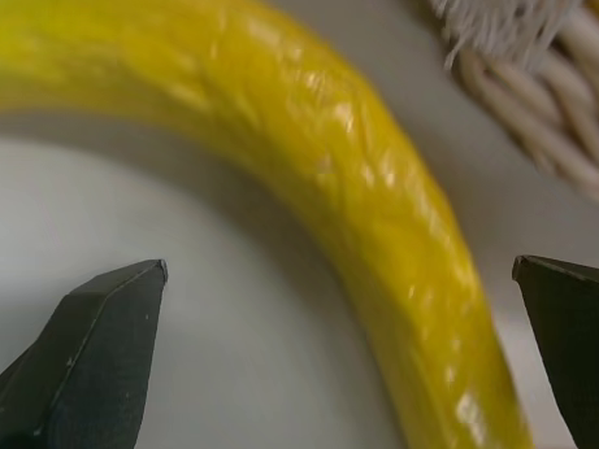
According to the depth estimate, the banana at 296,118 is 8.5 centimetres from the camera.
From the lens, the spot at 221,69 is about 8.3 centimetres away.
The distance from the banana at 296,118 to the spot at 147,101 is 2.6 centimetres.
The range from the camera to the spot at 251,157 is 9.3 centimetres.
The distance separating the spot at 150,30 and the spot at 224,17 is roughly 1.2 centimetres.
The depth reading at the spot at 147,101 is 8.9 centimetres.
